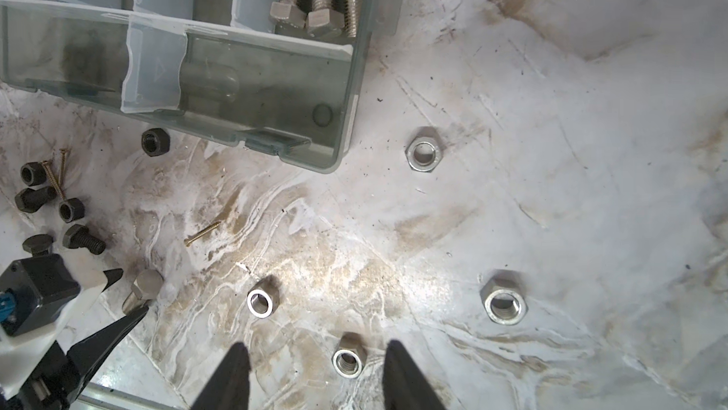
To shift the view from the silver bolt at (325, 20) toward the silver nut at (504, 303), should the camera pan left or right?
Answer: right
If the black nut at (156, 140) and the silver bolt at (325, 20) were packed into a tray keeping their left-to-right order from the photo, which end would the black nut at (156, 140) go in, right or left?
Answer: left
If a robot used the silver nut at (504, 303)'s position as its estimate of where the black nut at (156, 140) is, which way would that estimate be off in the image, right or left?
Answer: right
